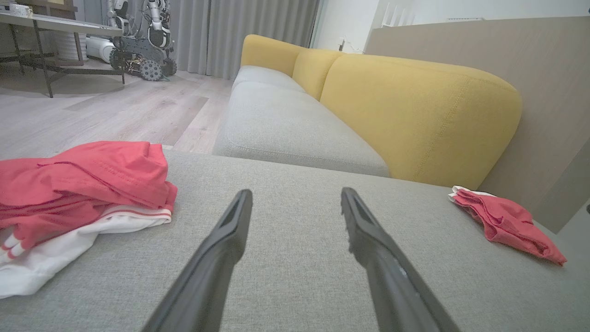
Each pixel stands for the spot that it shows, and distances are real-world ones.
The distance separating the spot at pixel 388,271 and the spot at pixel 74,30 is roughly 2.15 metres.
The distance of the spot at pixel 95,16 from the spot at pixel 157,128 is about 2.81 metres.
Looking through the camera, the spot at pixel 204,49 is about 3.17 metres away.
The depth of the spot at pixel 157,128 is 1.36 metres.
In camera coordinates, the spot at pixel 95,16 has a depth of 2.71 metres.
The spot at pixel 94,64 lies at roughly 2.38 metres from the camera.
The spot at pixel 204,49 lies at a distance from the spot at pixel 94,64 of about 1.35 metres.
